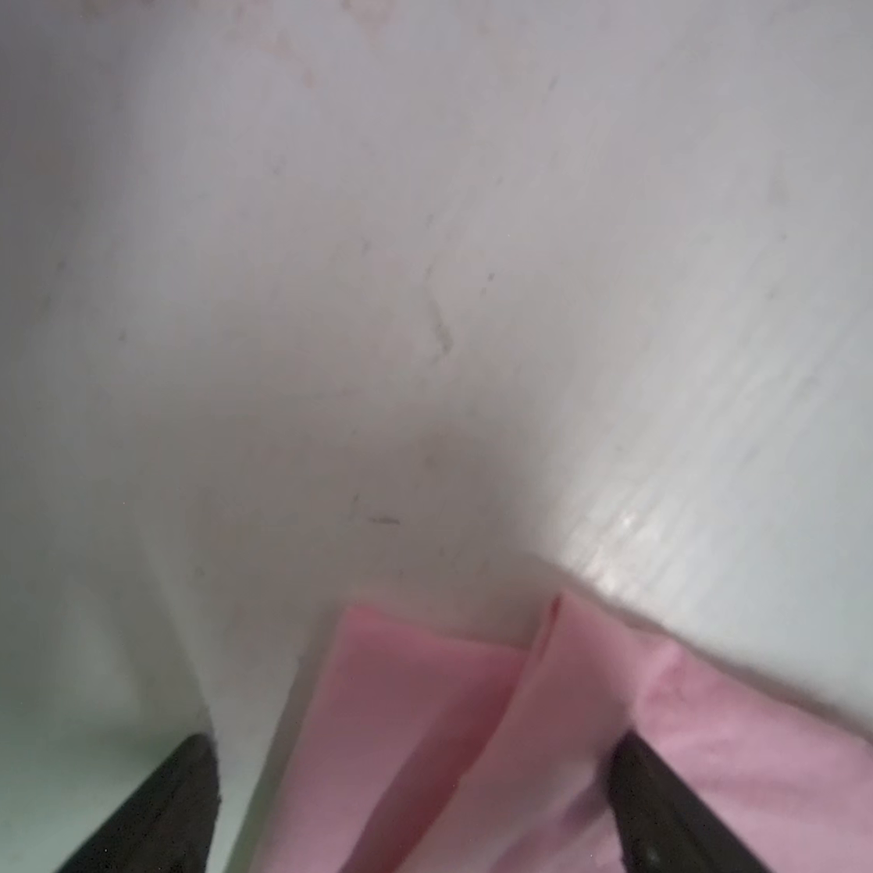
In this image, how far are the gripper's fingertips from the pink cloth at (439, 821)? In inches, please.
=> 0.4 inches
